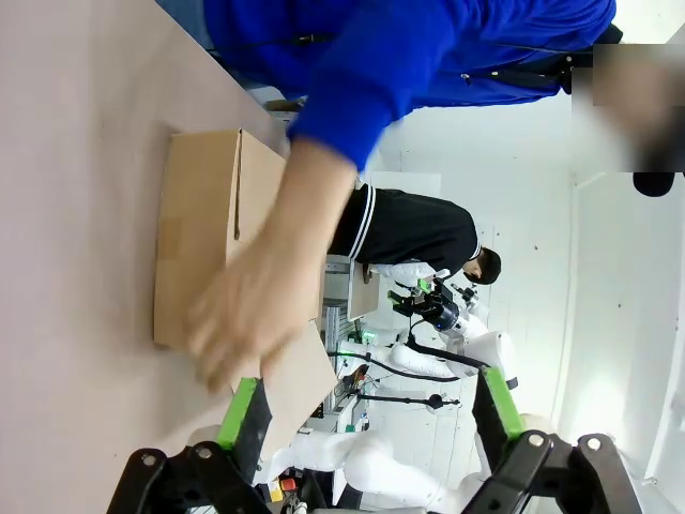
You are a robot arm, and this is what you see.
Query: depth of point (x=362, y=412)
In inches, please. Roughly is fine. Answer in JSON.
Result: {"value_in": 106}
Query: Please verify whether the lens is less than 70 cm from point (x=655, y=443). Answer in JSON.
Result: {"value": false}
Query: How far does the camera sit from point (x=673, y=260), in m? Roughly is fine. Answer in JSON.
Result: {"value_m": 1.75}
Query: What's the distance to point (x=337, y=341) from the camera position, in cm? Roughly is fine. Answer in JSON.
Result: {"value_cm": 204}
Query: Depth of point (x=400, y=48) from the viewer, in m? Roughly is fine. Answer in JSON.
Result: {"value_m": 0.32}
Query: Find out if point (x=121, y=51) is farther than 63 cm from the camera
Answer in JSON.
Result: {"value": false}
